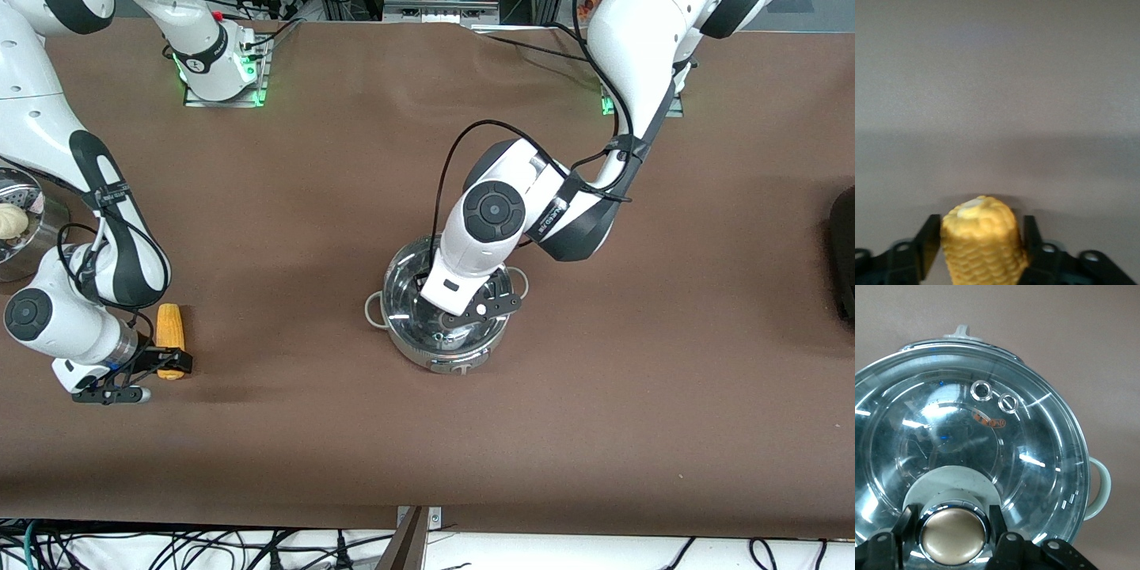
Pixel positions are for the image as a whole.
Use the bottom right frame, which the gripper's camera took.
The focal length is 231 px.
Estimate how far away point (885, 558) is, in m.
0.092
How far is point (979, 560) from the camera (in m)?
0.175
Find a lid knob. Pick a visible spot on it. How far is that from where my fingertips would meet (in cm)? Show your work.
Where the fingertips would meet: at (952, 517), depth ≈ 16.4 cm
Lid knob: at (953, 535), depth ≈ 13.3 cm
Forward = object depth - fingertip depth = 13.3 - 16.4 = -3.1 cm
Right of the fingertips ≈ 0.3 cm
Down from the fingertips ≈ -0.1 cm
Distance = √(forward² + right² + down²) = √((-3.1)² + 0.3² + (-0.1)²) = 3.1 cm
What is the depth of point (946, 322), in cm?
29.1
